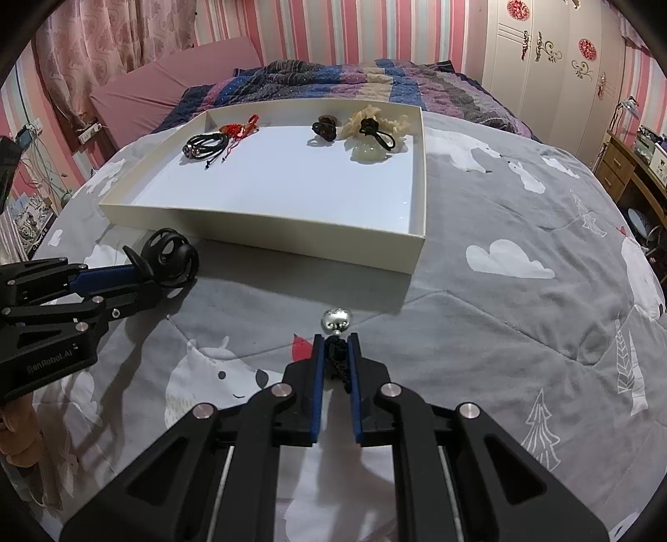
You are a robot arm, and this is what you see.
The camera's distance to pixel [551, 292] comes out to fourteen centimetres.
The z-distance from the camera to pixel [349, 274] is sixteen centimetres.
Along the camera's viewing axis, pixel [500, 350] is twelve centimetres out.
Measured in 3D, the distance from pixel [405, 62] to pixel [366, 347] is two hundred seventy centimetres.
The distance of pixel [551, 292] from pixel [349, 274] is about fifteen centimetres.
Comparing how far pixel [405, 62] and pixel [157, 304] are from the camera, the nearer is pixel [157, 304].
Looking through the camera, pixel [270, 267] is about seventeen centimetres away.
In camera coordinates, pixel [366, 347] has a depth of thirteen centimetres.
